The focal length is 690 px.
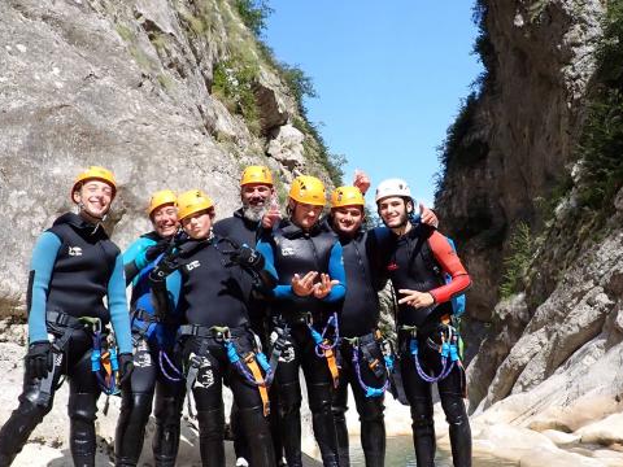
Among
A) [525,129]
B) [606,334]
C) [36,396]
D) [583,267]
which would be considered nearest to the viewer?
[36,396]

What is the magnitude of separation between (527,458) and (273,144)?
13.1 metres

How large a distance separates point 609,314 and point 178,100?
8.99 m

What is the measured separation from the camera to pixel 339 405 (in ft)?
18.6

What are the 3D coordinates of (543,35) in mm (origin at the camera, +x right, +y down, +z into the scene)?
(7762, -6631, 23236)

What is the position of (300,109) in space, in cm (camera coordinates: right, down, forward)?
(-46, -514, 2880)

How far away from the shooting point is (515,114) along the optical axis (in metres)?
28.1

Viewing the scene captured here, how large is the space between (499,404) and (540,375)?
1.83 meters

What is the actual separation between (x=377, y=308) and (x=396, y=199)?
0.94m

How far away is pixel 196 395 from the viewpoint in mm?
5021

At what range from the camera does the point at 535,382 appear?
14.8m

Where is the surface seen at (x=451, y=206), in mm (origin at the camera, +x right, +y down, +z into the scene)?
(7219, -1377, 35893)

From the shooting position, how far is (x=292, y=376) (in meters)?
5.47

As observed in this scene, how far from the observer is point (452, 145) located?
3736 centimetres

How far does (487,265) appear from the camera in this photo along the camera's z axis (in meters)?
31.1

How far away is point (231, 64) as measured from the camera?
17941 mm

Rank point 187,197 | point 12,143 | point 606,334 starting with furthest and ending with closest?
point 606,334
point 12,143
point 187,197

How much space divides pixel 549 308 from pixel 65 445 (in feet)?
41.2

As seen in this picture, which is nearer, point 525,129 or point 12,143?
point 12,143

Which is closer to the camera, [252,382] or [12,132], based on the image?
[252,382]

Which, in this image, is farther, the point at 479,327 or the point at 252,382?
the point at 479,327

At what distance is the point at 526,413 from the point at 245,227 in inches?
315

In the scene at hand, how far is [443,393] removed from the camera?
556cm
